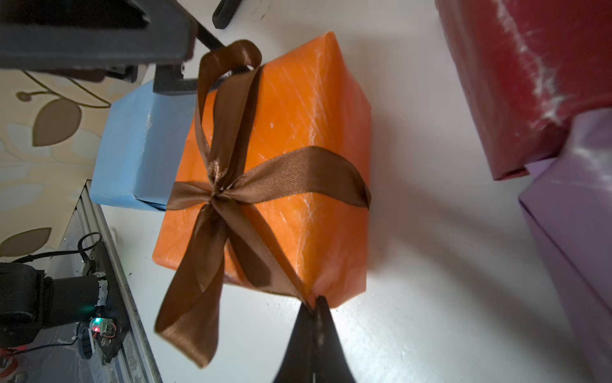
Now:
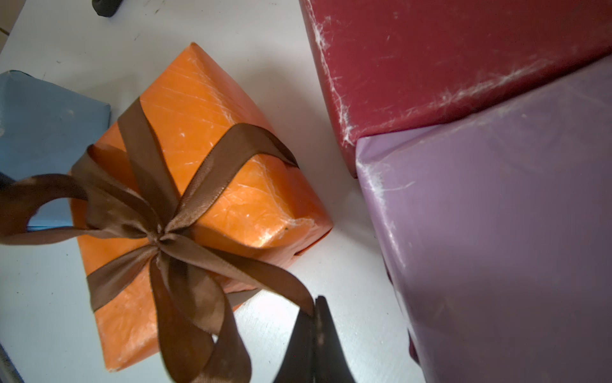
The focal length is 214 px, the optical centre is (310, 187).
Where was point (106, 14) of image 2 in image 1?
[221, 26]
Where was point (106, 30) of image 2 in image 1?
[220, 40]
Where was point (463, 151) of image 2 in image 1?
out of view
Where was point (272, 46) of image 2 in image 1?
[381, 31]
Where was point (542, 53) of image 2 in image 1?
out of view
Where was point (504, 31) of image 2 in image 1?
out of view
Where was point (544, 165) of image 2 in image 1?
out of view
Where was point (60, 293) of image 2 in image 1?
hidden
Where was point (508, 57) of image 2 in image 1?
out of view
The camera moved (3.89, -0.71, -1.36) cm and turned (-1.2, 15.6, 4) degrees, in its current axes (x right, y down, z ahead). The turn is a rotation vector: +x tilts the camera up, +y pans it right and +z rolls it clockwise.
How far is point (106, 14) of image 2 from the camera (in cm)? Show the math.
Same point in image 1: (221, 26)
Lens distortion: small, but non-square pixels can throw off triangulation
Depth ≈ 28.8 cm
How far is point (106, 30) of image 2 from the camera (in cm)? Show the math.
Same point in image 1: (220, 40)
Lens distortion: small, but non-square pixels can throw off triangulation
Depth ≈ 29.3 cm
